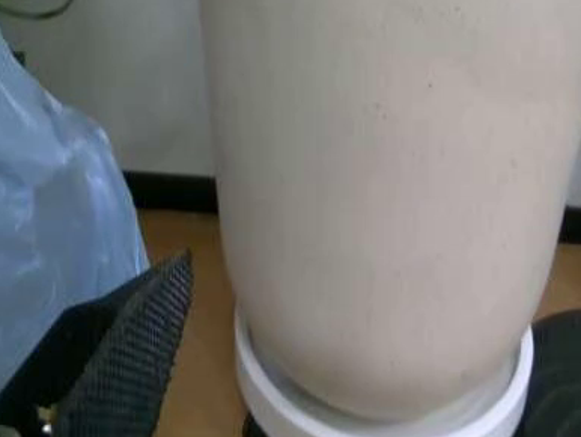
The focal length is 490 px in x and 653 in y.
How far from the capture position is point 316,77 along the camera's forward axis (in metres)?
0.360

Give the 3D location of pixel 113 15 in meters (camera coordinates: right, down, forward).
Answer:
(-0.304, -0.263, 0.915)

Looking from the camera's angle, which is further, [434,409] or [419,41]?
[434,409]

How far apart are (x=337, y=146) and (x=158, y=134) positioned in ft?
2.263

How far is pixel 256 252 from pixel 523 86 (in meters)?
0.255

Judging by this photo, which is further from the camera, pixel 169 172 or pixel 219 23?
pixel 169 172

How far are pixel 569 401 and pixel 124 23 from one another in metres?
0.848

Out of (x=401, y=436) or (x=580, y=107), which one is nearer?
(x=580, y=107)

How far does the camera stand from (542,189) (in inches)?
14.83

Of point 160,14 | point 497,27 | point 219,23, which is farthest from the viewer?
point 160,14

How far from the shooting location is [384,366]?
0.431 m

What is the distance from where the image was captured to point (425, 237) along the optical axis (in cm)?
37.3

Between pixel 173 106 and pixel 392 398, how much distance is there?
0.665 meters

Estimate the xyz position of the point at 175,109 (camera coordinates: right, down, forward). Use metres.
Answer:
(-0.211, -0.152, 0.966)

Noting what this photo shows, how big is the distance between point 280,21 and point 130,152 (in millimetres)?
715

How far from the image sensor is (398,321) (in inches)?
16.03

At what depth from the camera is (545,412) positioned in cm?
58.1

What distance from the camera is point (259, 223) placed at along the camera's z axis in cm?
45.0

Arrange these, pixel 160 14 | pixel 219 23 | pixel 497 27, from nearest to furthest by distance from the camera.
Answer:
pixel 497 27
pixel 219 23
pixel 160 14

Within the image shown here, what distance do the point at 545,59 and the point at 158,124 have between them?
0.780 metres

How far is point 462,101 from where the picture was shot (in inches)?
13.05

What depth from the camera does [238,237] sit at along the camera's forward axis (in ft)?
1.612

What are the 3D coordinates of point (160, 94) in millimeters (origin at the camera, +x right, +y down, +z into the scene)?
(-236, -171, 958)
